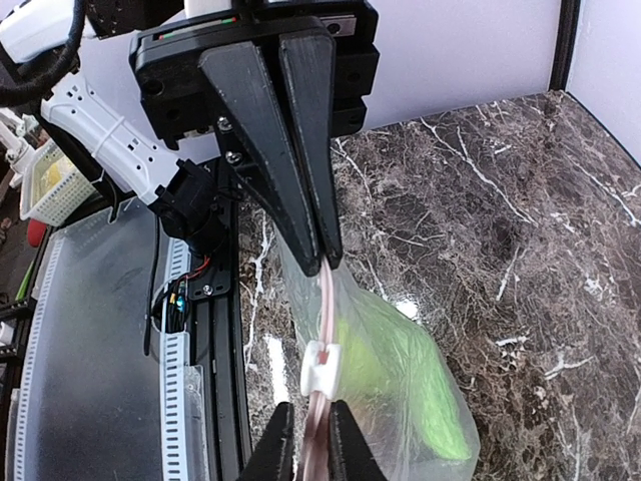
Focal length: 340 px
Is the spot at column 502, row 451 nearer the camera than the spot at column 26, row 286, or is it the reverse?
spot at column 502, row 451

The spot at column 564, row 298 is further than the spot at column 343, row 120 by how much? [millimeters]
184

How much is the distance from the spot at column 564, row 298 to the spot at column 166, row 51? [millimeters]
455

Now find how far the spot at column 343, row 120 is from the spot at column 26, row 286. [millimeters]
826

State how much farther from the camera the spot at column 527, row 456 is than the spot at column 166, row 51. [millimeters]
161

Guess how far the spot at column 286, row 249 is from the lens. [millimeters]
478

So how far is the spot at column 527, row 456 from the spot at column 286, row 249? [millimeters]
400

